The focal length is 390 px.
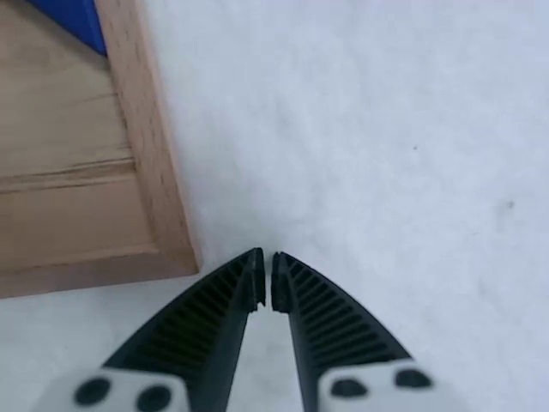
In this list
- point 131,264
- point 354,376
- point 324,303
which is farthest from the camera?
point 131,264

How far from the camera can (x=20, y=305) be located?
13.3 cm

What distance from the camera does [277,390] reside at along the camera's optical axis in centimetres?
14.4

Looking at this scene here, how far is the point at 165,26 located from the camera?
4.03 inches

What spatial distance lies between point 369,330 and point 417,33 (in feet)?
0.25

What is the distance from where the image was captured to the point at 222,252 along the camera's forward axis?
12.4 cm

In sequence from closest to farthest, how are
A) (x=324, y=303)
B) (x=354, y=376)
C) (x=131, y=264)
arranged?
(x=354, y=376) → (x=324, y=303) → (x=131, y=264)

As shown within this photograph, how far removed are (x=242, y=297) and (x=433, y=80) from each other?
7.9 cm

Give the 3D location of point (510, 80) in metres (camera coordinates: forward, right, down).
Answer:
(0.106, 0.062, -0.034)

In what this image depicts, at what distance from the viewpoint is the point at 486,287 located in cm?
12.8

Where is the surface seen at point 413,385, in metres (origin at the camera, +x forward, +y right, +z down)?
(0.070, 0.024, 0.032)

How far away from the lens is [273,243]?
0.12 metres

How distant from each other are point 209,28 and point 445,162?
76 millimetres

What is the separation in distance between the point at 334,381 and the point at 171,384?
29mm

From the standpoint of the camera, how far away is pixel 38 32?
10.1 centimetres

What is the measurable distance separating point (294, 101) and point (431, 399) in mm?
78

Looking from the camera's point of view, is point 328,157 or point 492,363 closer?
point 328,157

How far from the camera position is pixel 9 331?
0.14m

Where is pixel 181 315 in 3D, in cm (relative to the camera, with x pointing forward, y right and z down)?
(9.4, -2.5, 2.6)

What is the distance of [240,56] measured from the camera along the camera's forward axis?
105mm

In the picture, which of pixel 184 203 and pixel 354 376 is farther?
pixel 184 203

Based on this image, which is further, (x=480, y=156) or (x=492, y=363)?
(x=492, y=363)

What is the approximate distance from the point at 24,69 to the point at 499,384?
7.25 inches
